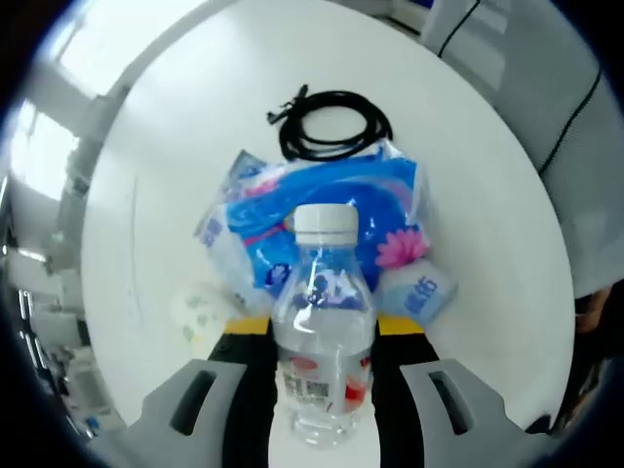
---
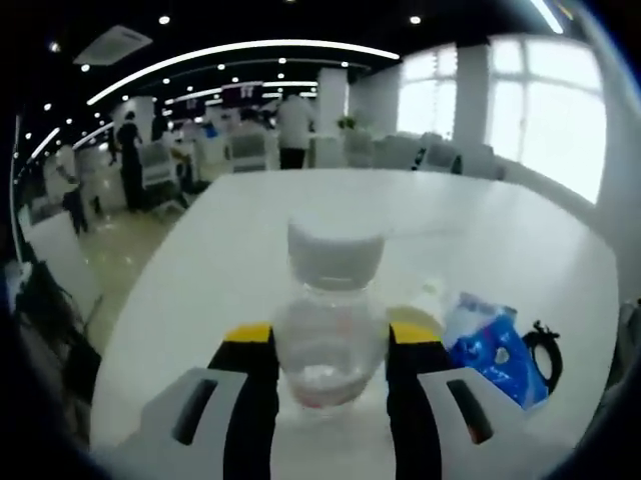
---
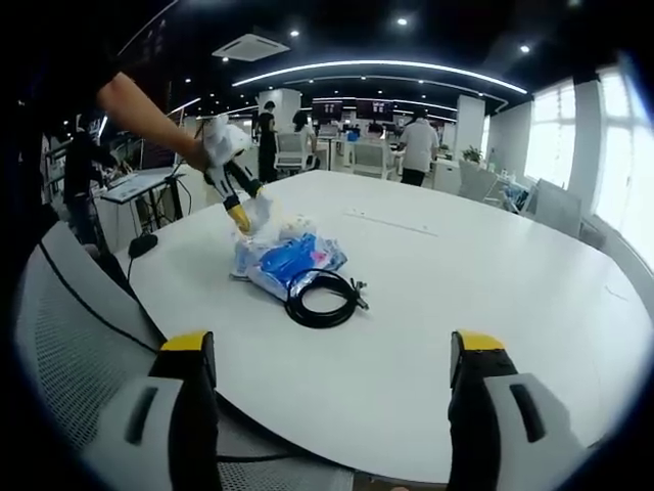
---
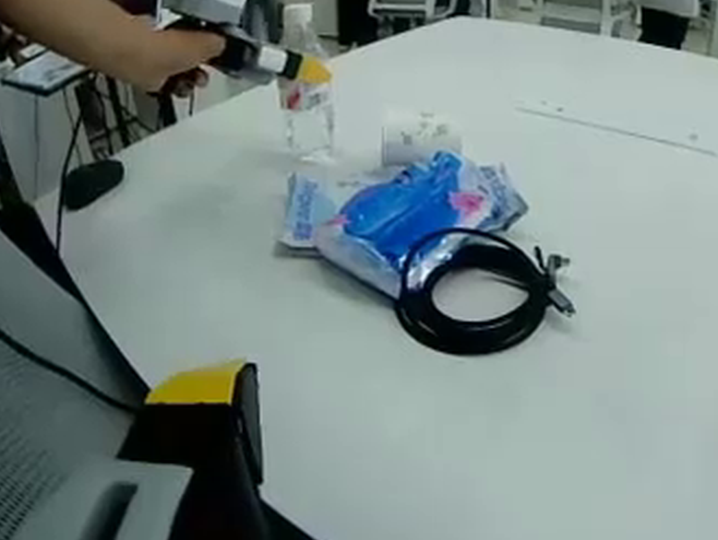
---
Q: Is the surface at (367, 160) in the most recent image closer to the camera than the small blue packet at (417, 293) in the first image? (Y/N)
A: N
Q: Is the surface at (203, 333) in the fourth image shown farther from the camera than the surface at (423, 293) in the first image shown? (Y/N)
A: Y
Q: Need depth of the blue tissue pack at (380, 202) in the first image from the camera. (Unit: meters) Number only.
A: 0.131
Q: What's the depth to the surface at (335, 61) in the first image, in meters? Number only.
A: 0.222
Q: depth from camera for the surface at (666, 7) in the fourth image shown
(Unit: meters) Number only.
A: 1.886
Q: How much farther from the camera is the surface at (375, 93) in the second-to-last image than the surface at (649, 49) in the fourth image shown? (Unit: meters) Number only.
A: 4.355
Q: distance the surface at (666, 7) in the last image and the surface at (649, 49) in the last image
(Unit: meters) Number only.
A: 1.783
